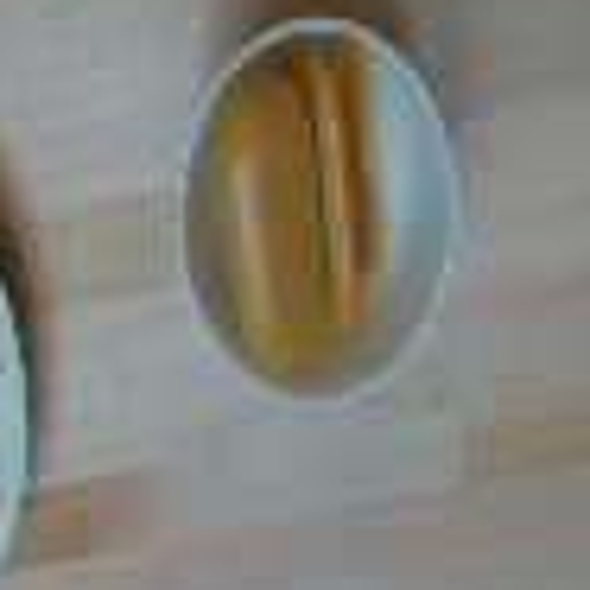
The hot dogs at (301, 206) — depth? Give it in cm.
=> about 31.1 centimetres
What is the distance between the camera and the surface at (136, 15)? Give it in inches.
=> about 13.1 inches
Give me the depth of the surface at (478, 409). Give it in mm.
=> about 392 millimetres
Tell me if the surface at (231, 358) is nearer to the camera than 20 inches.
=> yep
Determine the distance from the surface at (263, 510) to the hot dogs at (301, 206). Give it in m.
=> about 0.153 metres
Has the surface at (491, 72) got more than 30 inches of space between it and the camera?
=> nope
